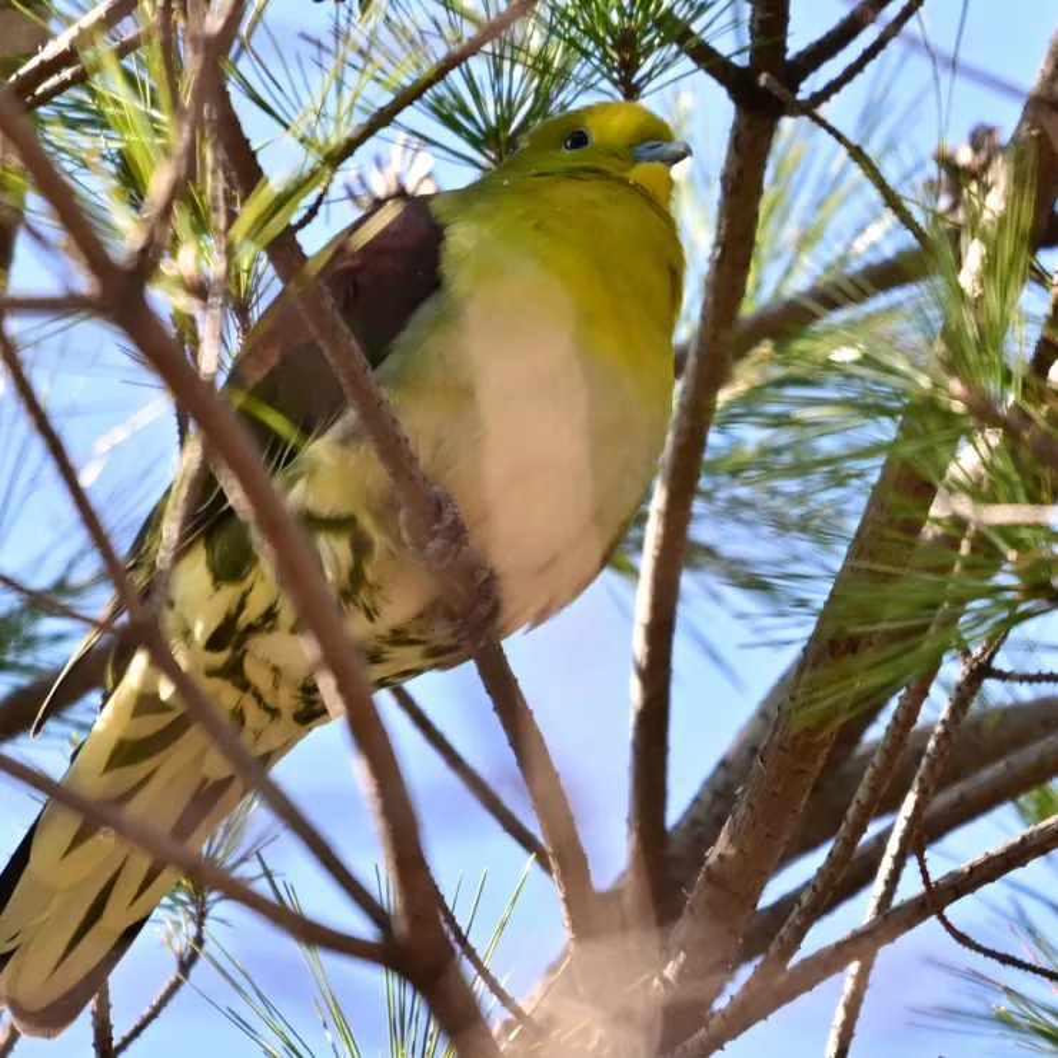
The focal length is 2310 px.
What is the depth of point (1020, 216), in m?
0.512
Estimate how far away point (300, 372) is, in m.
0.658
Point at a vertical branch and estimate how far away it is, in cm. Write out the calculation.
Pixel: (685, 479)
Edges: (635, 908), (771, 0)
Apparent size = √((771 - 635)² + (908 - 0)²) = 918 px
True size ≈ 28.3 cm
Depth = focal length × true size / apparent size = 2310 × 28.3 / 918 = 71.2 cm
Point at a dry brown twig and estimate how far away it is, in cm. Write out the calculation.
Pixel: (432, 544)
Edges: (225, 100), (596, 930)
Apparent size = √((596 - 225)² + (930 - 100)²) = 909 px
True size ≈ 23.0 cm
Depth = focal length × true size / apparent size = 2310 × 23.0 / 909 = 58.4 cm
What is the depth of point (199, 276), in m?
0.538
